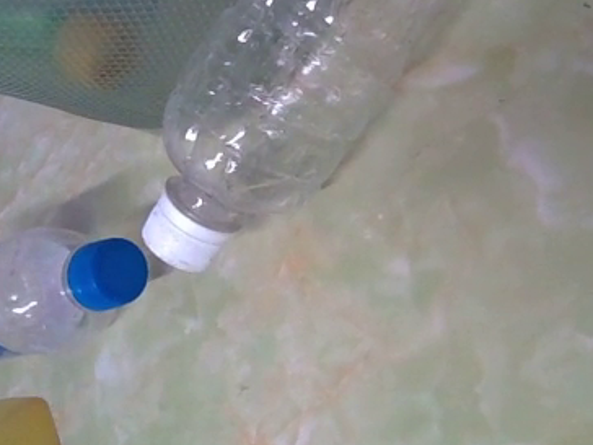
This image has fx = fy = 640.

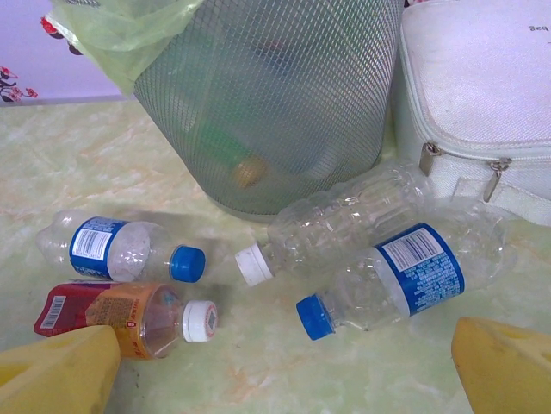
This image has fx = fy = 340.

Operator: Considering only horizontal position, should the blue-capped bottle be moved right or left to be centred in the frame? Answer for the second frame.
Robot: Left.
